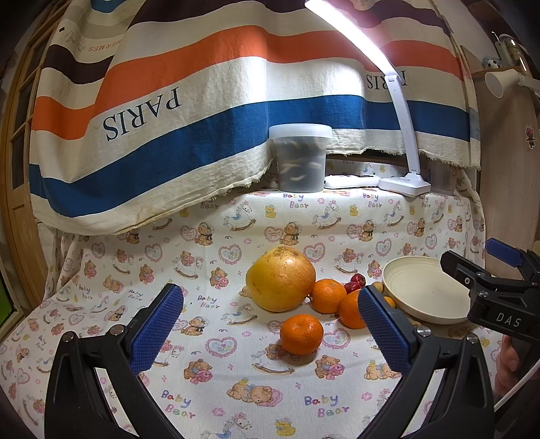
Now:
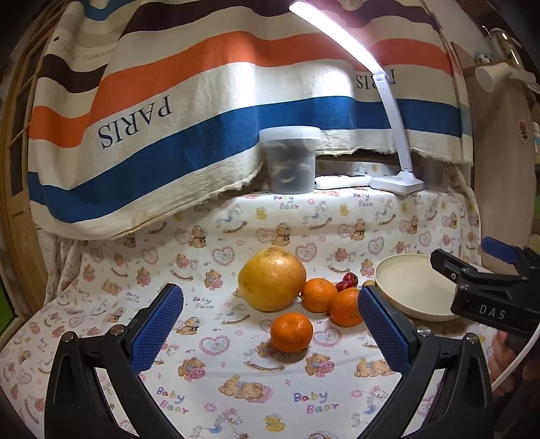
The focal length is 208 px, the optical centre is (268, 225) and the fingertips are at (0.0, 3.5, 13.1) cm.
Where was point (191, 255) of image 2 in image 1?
[197, 253]
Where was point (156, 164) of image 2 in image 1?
[163, 158]
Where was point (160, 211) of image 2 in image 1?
[166, 207]
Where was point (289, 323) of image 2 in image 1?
[300, 325]
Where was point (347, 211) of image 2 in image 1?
[356, 212]
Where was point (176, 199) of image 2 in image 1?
[183, 194]
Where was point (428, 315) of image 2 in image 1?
[435, 317]
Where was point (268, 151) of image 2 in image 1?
[279, 148]
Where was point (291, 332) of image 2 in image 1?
[302, 335]
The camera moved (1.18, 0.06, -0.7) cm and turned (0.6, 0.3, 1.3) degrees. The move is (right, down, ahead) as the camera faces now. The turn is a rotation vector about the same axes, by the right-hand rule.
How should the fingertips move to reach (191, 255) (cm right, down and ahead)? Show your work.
Same point in image 1: (197, 253)
Lens distortion: small
Without the rotation = (197, 253) rotated by (-0.6, -0.3, -1.3) degrees = (196, 257)
Parallax in x = 196 - 191 = 5 px, too small to triangulate
Estimated depth ≈ 31.8 cm
Right of the camera ≈ -12.5 cm
Down from the camera ≈ 5.0 cm
From the fingertips = (right, down, depth) - fingertips = (-12.5, 5.0, 31.8) - (0.0, 3.5, 13.1) = (-12.5, 1.5, 18.7) cm
Is that point where the fingertips would close? no
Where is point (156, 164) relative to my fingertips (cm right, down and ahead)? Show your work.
Same point in image 1: (163, 158)
Lens distortion: too large to triangulate
Estimated depth ≈ 25.0 cm
Right of the camera ≈ -15.6 cm
Down from the camera ≈ -8.4 cm
From the fingertips = (right, down, depth) - fingertips = (-15.6, -8.4, 25.0) - (0.0, 3.5, 13.1) = (-15.6, -11.9, 11.9) cm
Is that point where the fingertips would close? no
